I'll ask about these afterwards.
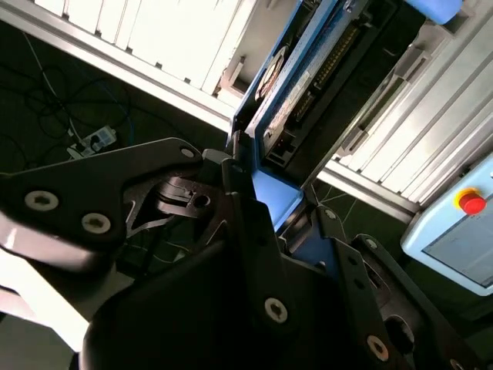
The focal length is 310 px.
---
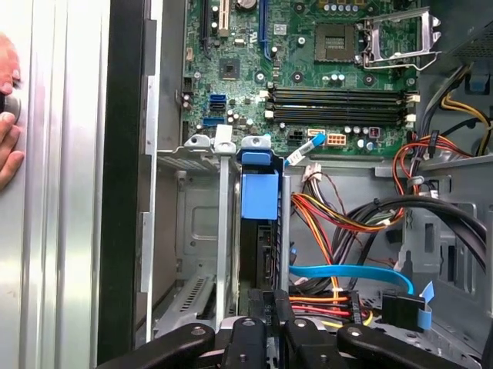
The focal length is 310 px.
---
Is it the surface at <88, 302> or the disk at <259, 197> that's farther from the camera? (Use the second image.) Given the surface at <88, 302> and the disk at <259, 197>, the farther one from the lens is the surface at <88, 302>.
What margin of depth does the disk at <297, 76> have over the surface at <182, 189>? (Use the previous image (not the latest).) The disk at <297, 76> sits deeper in the scene than the surface at <182, 189>, by 0.028 metres.
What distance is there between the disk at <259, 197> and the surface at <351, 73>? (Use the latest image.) Going straight from the disk at <259, 197> to the surface at <351, 73> covers 0.217 metres.
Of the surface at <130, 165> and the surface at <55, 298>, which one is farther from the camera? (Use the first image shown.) Of the surface at <55, 298> and the surface at <130, 165>, the one with the larger depth is the surface at <130, 165>.
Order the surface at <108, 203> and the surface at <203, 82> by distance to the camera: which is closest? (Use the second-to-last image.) Between the surface at <108, 203> and the surface at <203, 82>, the one that comes first in depth is the surface at <108, 203>.
